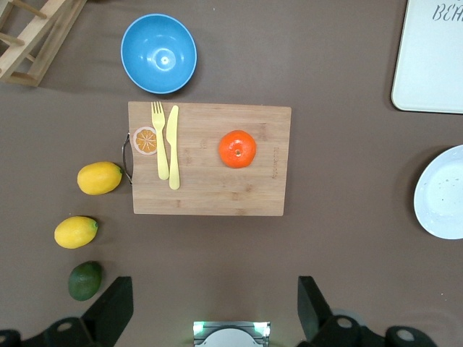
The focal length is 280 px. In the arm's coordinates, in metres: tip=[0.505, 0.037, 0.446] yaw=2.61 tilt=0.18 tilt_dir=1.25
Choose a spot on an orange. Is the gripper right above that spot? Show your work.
Orange: at (236, 146)
Where the gripper would land: (220, 154)
Error right in the image ≈ 0.032 m
Error up in the image ≈ 0.017 m
Image right, in the arm's axes = (cos(yaw), sin(yaw)) = (cos(2.61), sin(2.61)) = (-0.862, 0.507)
Image up, in the arm's axes = (-sin(yaw), cos(yaw)) = (-0.507, -0.862)
Move = error right × image right + error up × image up = 0.032 × (-0.862, 0.507) + 0.017 × (-0.507, -0.862) = (-0.036, 0.002) m
New position = tip + move = (0.505, 0.037) + (-0.036, 0.002) = (0.469, 0.039) m
Distance to move = √((-0.036)² + 0.002²) = 0.036 m
Lined up (within 0.02 m)? 0.036 ≥ 0.02, so no
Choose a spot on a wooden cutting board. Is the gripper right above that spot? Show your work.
Wooden cutting board: at (214, 189)
Where the gripper would land: (220, 154)
Error right in the image ≈ -0.016 m
Error up in the image ≈ -0.084 m
Image right, in the arm's axes = (cos(yaw), sin(yaw)) = (cos(2.61), sin(2.61)) = (-0.862, 0.507)
Image up, in the arm's axes = (-sin(yaw), cos(yaw)) = (-0.507, -0.862)
Move = error right × image right + error up × image up = -0.016 × (-0.862, 0.507) + (-0.084) × (-0.507, -0.862) = (0.056, 0.064) m
New position = tip + move = (0.505, 0.037) + (0.056, 0.064) = (0.561, 0.101) m
Distance to move = √(0.056² + 0.064²) = 0.085 m
Lined up (within 0.02 m)? 0.085 ≥ 0.02, so no
